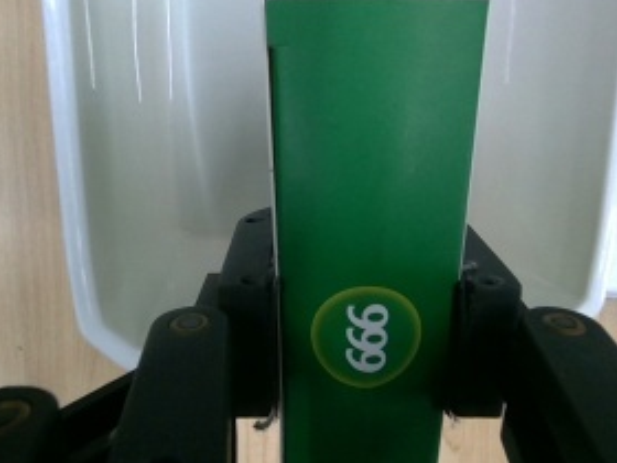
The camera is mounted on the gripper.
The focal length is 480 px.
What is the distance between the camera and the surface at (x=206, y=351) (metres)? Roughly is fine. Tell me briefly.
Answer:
The surface at (x=206, y=351) appears at a camera distance of 0.07 metres.
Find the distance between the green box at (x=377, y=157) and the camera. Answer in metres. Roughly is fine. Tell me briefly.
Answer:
The z-distance from the camera to the green box at (x=377, y=157) is 0.07 metres.
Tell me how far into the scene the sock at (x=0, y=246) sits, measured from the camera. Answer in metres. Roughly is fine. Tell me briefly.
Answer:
I can't find the sock in this picture.
